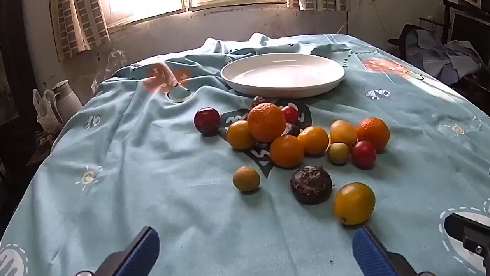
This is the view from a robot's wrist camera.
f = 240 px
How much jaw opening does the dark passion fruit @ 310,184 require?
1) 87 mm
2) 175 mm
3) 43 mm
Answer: 3) 43 mm
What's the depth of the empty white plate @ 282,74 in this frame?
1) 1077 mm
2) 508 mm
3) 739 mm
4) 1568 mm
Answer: 2) 508 mm
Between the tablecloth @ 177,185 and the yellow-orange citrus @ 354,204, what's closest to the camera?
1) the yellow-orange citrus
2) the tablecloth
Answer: 1) the yellow-orange citrus
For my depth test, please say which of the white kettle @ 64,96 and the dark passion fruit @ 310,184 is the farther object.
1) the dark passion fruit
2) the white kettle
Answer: 2) the white kettle
